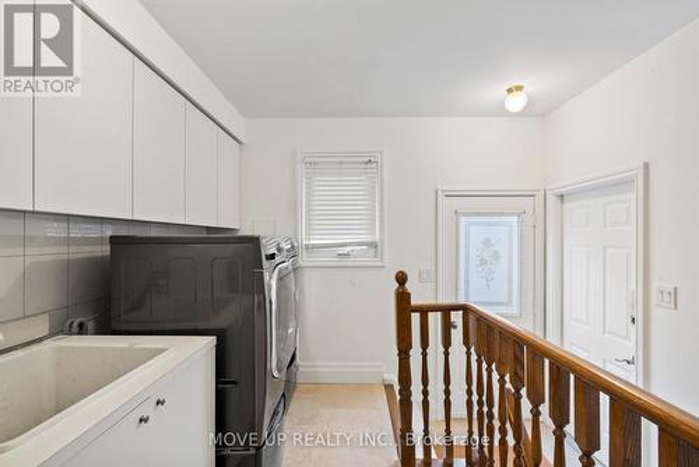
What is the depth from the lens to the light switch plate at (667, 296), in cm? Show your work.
Opposite edges: (666, 283), (666, 308)
Physical size across the view ≈ 12.4 cm
Size in pixels = 308 - 283 = 25 px
Focal length ≈ 350 px
Distance = focal length * physical size / size in pixels = 350 * 12.4 / 25 = 173.6 cm
